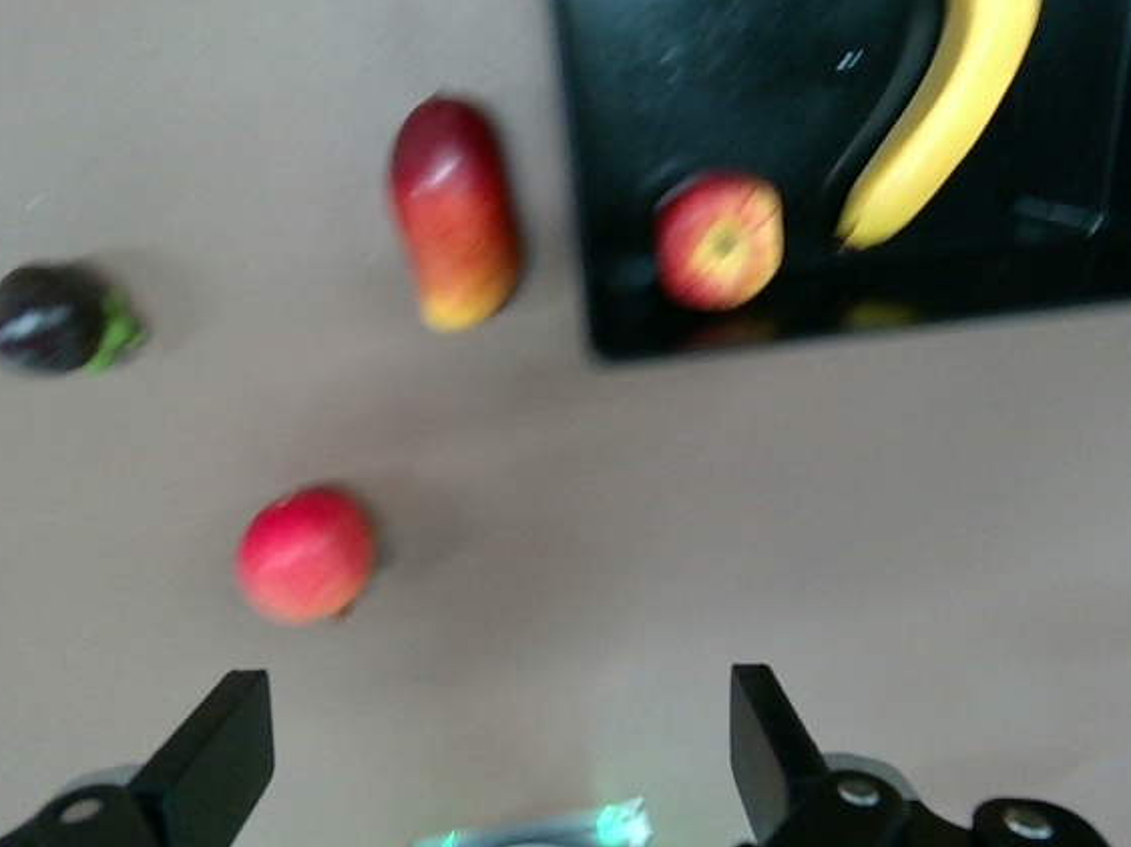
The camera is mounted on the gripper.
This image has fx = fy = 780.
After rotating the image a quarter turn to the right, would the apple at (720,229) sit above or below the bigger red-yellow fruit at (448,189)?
below
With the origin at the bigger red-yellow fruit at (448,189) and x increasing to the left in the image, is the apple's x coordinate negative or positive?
negative
